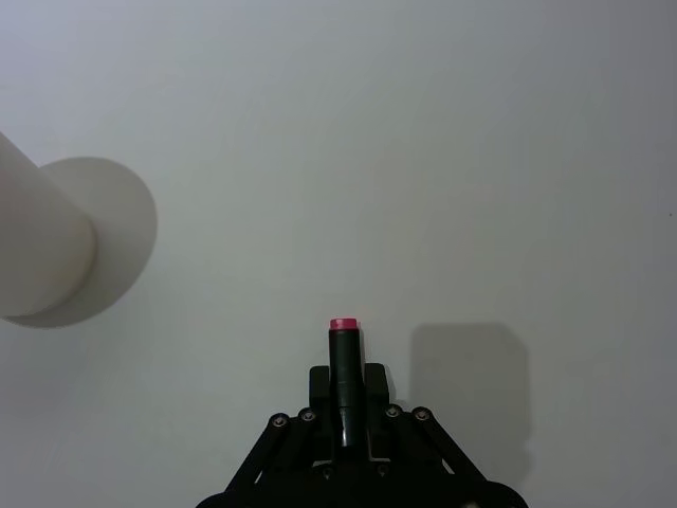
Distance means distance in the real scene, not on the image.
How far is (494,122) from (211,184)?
0.162 m

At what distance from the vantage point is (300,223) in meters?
0.218

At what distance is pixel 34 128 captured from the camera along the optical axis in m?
0.242

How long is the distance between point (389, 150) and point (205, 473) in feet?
0.601

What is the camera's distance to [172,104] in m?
0.244

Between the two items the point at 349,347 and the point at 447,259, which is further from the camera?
the point at 447,259

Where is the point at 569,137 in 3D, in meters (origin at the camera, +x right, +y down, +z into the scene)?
(0.130, -0.066, 0.231)

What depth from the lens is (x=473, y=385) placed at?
0.625 ft

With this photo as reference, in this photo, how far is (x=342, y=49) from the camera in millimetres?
254

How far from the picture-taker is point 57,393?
192 millimetres

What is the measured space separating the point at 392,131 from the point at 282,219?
80 mm

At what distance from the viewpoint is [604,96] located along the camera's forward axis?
0.238 m

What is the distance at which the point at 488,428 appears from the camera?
0.186 m

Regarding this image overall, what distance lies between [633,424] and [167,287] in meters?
0.227

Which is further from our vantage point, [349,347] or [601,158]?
[601,158]

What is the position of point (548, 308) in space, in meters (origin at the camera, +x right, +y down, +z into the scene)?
(0.103, 0.026, 0.201)

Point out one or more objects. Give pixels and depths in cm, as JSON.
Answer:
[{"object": "red-tipped pen", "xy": [343, 345], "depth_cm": 15.7}]

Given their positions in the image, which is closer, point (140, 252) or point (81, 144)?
point (140, 252)
